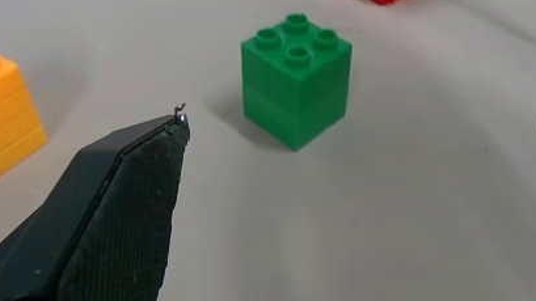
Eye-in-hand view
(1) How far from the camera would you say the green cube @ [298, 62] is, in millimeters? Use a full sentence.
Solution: The camera is separated from the green cube @ [298, 62] by 184 millimeters.
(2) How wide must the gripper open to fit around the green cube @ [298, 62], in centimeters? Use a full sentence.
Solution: In reality, the green cube @ [298, 62] is 4.1 centimeters wide.
